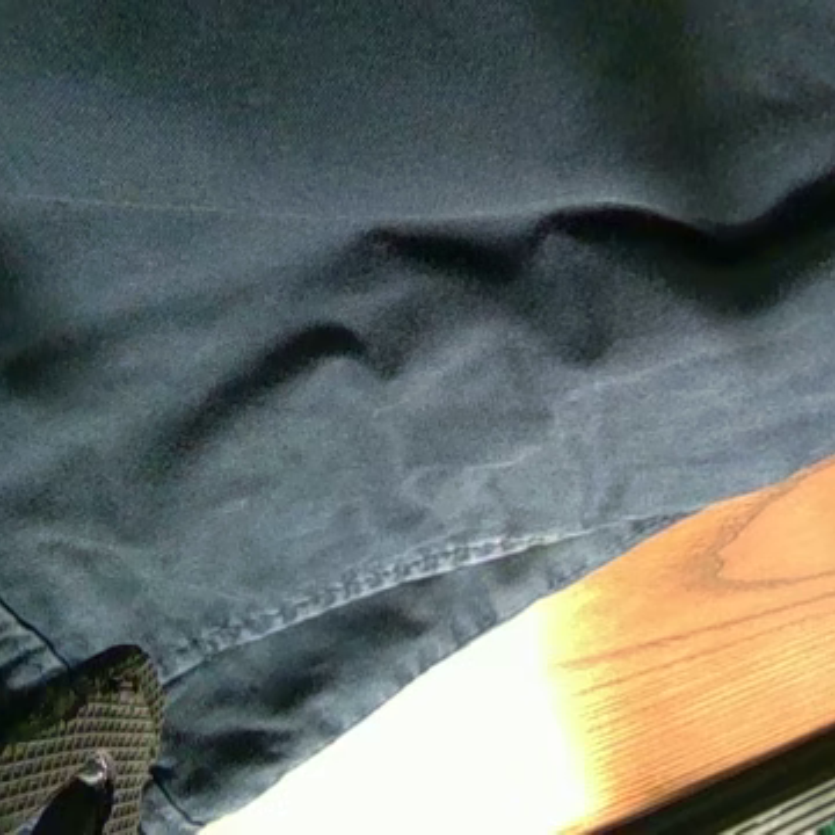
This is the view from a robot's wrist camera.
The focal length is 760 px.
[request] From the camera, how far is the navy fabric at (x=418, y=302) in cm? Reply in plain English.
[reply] 13 cm, roughly.
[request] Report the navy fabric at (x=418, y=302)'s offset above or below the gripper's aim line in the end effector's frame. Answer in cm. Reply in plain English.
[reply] Shift 3 cm up.
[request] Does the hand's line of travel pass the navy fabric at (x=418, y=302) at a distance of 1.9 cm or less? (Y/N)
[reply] N.
